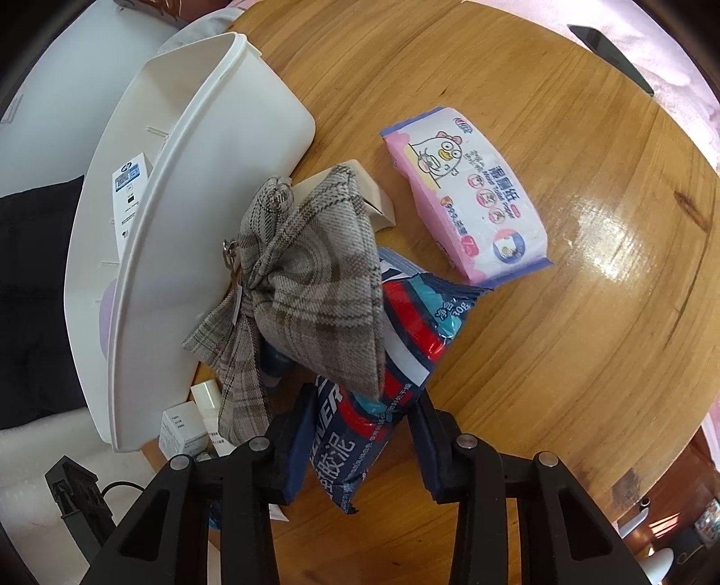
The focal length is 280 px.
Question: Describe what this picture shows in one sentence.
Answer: A black gripper reaches toward a dark blue and red packet on a wooden table, beside a plaid fabric bow, a pink-and-white packet and a white plastic bin.

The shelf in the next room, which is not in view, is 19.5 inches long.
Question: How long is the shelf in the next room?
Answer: 19.5 inches

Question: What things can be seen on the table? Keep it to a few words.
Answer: White bin, plaid bow, pink-and-white packet, dark blue packet, small boxes

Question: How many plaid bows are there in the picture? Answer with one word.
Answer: One

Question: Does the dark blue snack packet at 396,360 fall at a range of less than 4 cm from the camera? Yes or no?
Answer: No.

